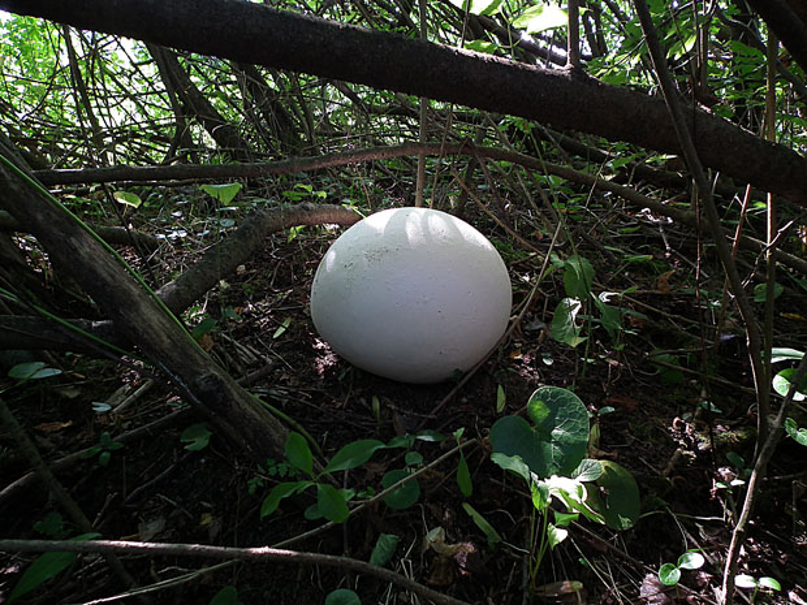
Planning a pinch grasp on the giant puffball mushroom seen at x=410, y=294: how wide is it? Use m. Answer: Around 0.275 m.
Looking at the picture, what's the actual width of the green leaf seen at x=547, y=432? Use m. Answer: Around 0.102 m.
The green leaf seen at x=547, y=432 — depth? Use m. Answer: Around 0.585 m.
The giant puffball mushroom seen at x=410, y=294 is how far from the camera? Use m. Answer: Around 0.752 m.
